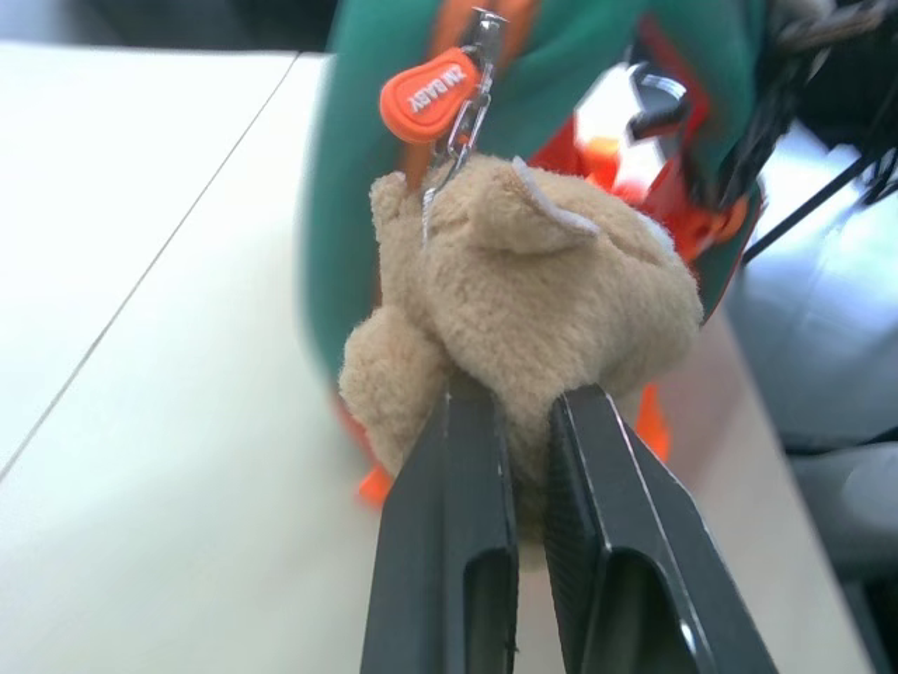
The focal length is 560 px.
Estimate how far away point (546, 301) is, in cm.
8.5
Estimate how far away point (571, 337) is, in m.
0.084
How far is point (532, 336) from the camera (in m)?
0.082
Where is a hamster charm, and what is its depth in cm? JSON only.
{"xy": [535, 296], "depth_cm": 8.4}
